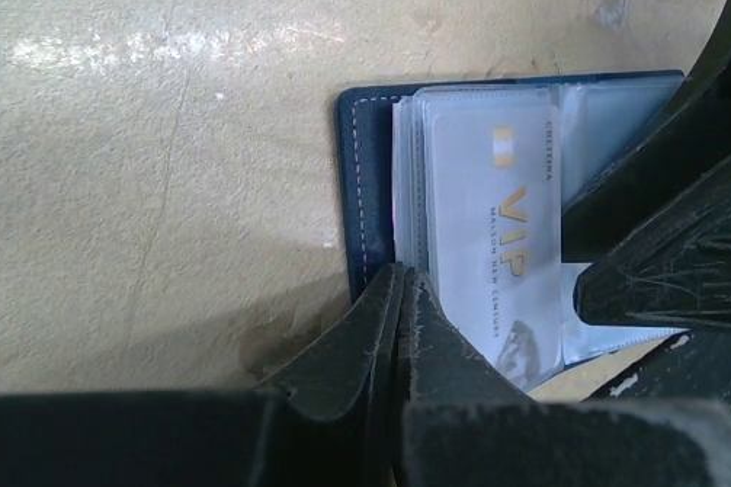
**is it lined up with the silvery credit card at [491, 156] within 1 centimeter or not
Reply YES or NO.**
NO

**Robot self-check: advance 1.8 centimeters in gripper direction; still short of the silvery credit card at [491, 156]? Reply YES or NO.**
YES

